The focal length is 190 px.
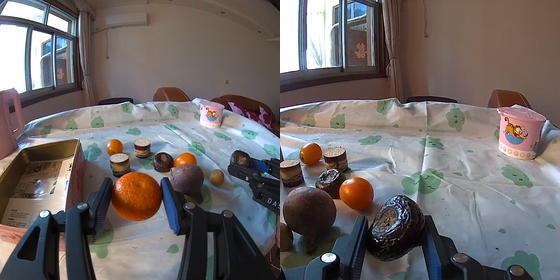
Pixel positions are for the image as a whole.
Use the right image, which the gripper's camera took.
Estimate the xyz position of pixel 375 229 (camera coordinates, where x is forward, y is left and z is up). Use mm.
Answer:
(97, 24, -49)

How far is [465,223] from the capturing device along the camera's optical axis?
0.570 ft

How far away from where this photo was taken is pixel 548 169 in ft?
0.94

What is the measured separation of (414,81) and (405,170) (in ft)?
8.29

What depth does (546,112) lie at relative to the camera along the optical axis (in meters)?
2.07

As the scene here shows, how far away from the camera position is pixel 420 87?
263.8 cm

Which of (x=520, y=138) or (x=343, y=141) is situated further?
(x=343, y=141)

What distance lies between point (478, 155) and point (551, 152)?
16.5 cm

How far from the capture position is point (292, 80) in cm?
124.0

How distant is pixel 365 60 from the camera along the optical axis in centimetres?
222.2

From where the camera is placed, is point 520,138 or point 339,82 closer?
point 520,138

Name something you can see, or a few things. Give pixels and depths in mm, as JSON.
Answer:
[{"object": "dark fruit", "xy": [395, 228], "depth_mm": 92}, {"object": "counter", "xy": [484, 193], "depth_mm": 224}]

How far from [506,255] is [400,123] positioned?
355mm

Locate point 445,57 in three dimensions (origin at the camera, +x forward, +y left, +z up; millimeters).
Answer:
(2385, -366, 1092)

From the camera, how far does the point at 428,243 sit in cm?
8.4

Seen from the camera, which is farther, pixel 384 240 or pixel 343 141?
pixel 343 141

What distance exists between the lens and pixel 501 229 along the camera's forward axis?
0.17 metres

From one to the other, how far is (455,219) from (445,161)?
0.13 m
